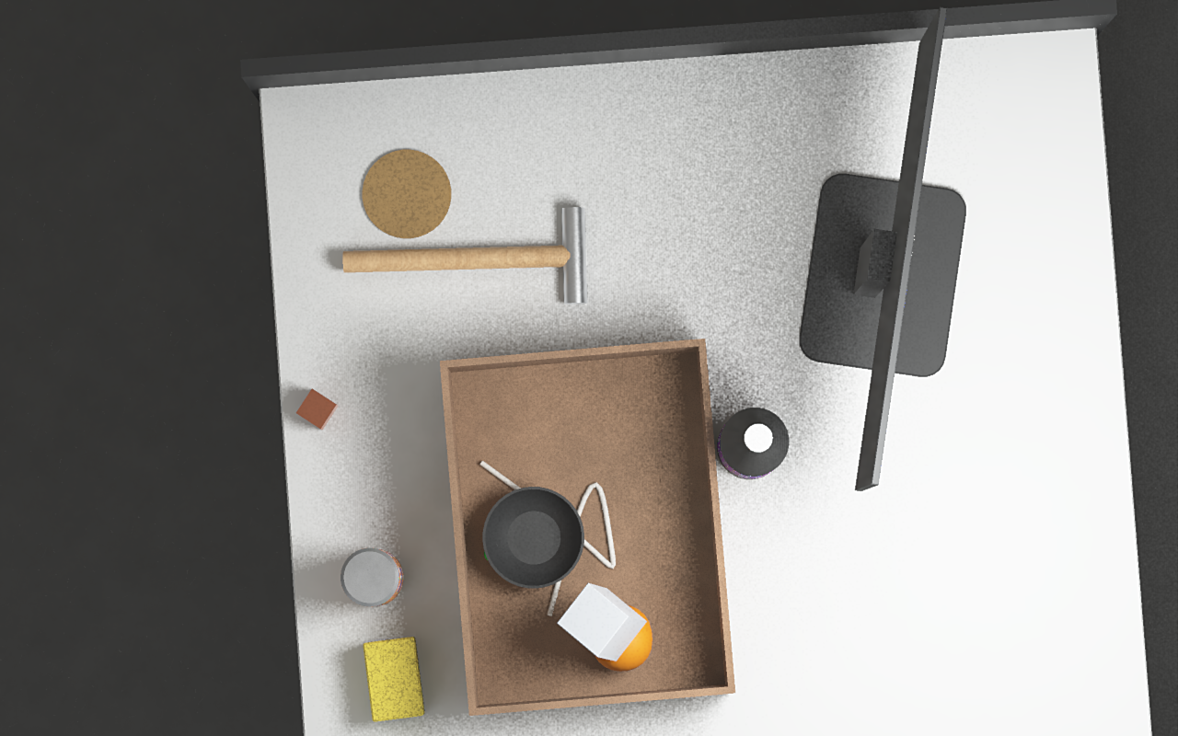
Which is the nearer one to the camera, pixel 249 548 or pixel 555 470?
pixel 555 470

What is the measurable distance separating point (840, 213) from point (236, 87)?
105.6 cm

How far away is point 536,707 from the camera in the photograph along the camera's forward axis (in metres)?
4.976

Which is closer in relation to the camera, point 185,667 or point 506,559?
point 506,559

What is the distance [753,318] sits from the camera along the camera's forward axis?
511.7 centimetres

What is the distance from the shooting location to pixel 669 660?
5.095 metres

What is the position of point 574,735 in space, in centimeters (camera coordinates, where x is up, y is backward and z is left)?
(-42.2, -509.4, 1.6)

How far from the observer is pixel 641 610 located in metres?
5.098

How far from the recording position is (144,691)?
18.999 ft

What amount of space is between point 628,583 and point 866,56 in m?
0.668

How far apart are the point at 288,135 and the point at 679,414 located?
1.821 ft

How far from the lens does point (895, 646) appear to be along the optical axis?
5.098m

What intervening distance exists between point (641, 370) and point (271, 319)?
85.2 centimetres

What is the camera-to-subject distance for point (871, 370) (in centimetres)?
496.9

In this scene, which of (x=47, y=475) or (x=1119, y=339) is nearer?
(x=1119, y=339)

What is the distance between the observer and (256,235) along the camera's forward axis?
5.820m

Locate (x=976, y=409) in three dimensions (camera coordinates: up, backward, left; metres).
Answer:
(-0.048, -5.111, -0.447)
